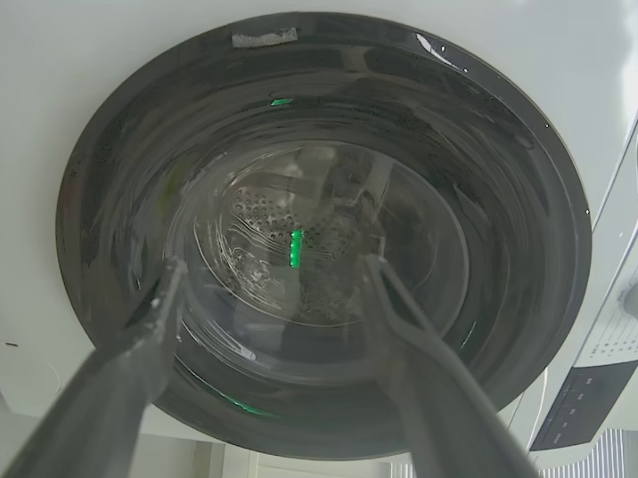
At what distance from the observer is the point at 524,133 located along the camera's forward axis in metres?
0.34

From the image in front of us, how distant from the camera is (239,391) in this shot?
0.52 meters

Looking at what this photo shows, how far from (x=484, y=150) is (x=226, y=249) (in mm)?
285

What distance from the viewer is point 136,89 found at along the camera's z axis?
348mm

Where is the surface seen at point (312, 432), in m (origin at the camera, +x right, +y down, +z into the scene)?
(-0.008, 0.230, 0.519)

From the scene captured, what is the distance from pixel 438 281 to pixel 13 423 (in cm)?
68.0

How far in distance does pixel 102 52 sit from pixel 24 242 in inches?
9.68

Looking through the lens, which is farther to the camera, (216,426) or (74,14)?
(216,426)

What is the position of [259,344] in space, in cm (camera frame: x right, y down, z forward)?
(-7.3, 13.0, 53.7)

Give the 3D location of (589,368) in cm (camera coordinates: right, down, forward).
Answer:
(31.4, 15.2, 53.0)

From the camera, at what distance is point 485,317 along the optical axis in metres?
0.44

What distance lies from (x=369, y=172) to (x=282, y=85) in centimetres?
13.0

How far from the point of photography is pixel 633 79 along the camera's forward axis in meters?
0.35

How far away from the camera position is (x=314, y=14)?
1.035 feet

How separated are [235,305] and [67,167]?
0.24m

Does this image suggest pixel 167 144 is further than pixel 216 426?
No

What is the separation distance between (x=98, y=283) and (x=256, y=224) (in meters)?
0.18

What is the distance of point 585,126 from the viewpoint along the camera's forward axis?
37.2 cm

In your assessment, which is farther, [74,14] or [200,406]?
[200,406]

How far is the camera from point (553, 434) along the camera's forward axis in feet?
1.92

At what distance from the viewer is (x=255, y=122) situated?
0.35 metres
